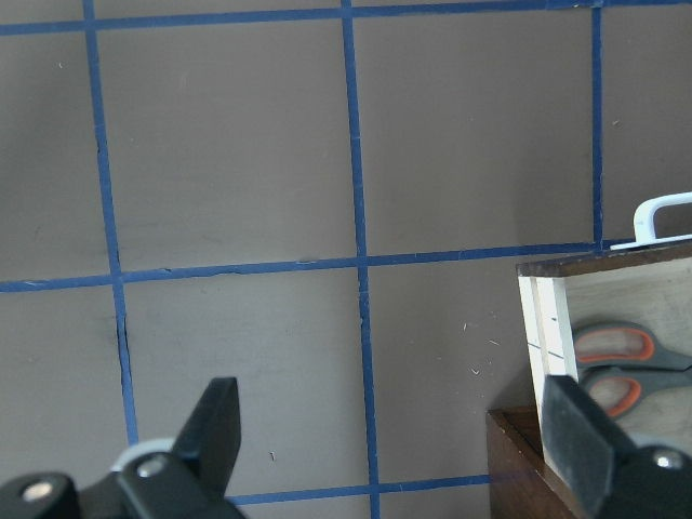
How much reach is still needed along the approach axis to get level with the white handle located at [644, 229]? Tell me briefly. It's 21.2 cm.
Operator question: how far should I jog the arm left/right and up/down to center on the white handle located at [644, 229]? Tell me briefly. Shift 19.1 cm to the right and 1.7 cm up.
